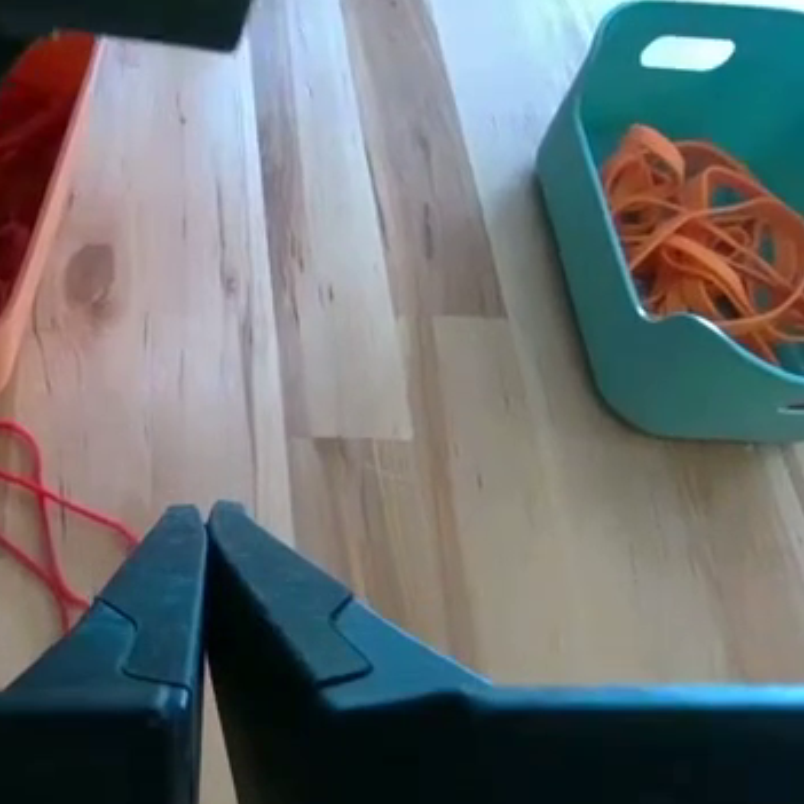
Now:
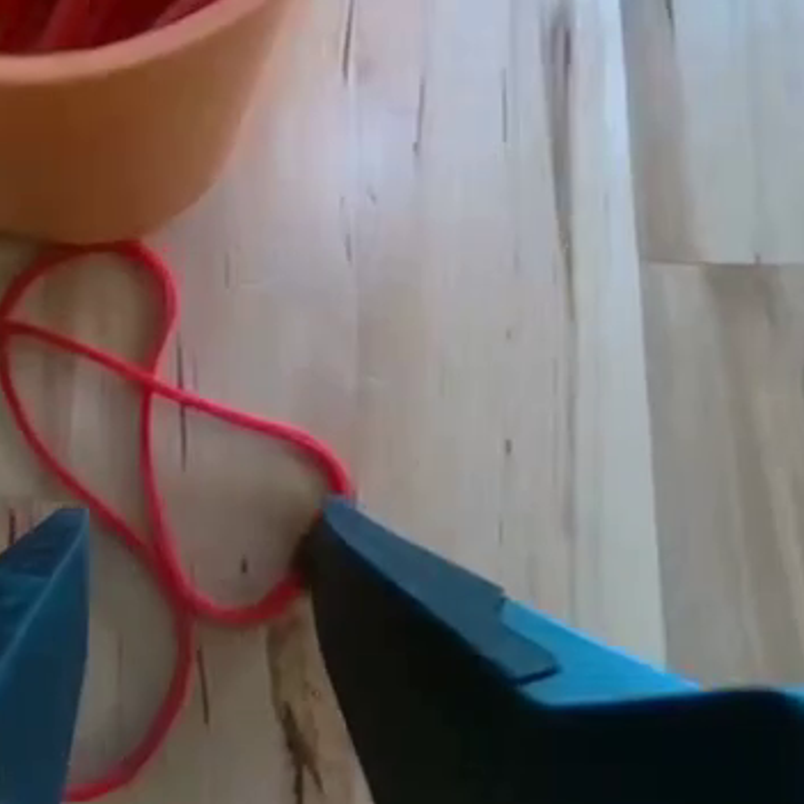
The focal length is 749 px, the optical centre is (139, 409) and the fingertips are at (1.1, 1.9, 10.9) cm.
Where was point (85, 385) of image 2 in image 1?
[11, 499]
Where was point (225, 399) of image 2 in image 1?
[84, 504]
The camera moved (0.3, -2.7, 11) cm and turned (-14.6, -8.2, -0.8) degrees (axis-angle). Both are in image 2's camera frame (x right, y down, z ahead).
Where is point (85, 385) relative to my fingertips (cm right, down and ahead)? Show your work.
Same point in image 1: (11, 499)
Lens distortion: small
Corrected for the turn = (11, 499) rotated by (14.6, 8.2, 0.8) degrees = (120, 306)
Disparity in y = 306 − 385 = -79 px
Pixels from centre = 306 − 409 = -103 px
Depth = (focal length × move down − pixels from centre × move ahead) ÷ disparity = (749 × (-2.7) − (-103) × 11) ÷ (-79) = (-2022.3 − (-1133)) ÷ (-79) = -889.3 ÷ (-79) = 11.3 cm
Right of the camera = (x − centre x) × depth ÷ focal length = (85 − 139) × 11.3 ÷ 749 = -0.8 cm
Down from the camera = (y − centre y) × depth ÷ focal length = (385 − 409) × 11.3 ÷ 749 = -0.4 cm
From the fingertips = (right, down, depth) − fingertips = (-0.8, -0.4, 11.3) − (1.1, 1.9, 10.9) = (-1.9, -2.3, 0.4) cm
Is that point where the fingertips would close? no
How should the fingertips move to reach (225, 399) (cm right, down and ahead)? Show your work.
Same point in image 1: (84, 504)
Lens distortion: small
Corrected for the turn = (84, 504) rotated by (14.6, 8.2, 0.8) degrees = (192, 312)
Disparity in y = 312 − 399 = -87 px
Pixels from centre = 312 − 409 = -97 px
Depth = (focal length × move down − pixels from centre × move ahead) ÷ disparity = (749 × (-2.7) − (-97) × 11) ÷ (-87) = (-2022.3 − (-1067)) ÷ (-87) = -955.3 ÷ (-87) = 11.0 cm
Right of the camera = (x − centre x) × depth ÷ focal length = (225 − 139) × 11.0 ÷ 749 = 1.3 cm
Down from the camera = (y − centre y) × depth ÷ focal length = (399 − 409) × 11.0 ÷ 749 = -0.1 cm
From the fingertips = (right, down, depth) − fingertips = (1.3, -0.1, 11.0) − (1.1, 1.9, 10.9) = (0.2, -2.0, 0.1) cm
Is that point where the fingertips would close? no
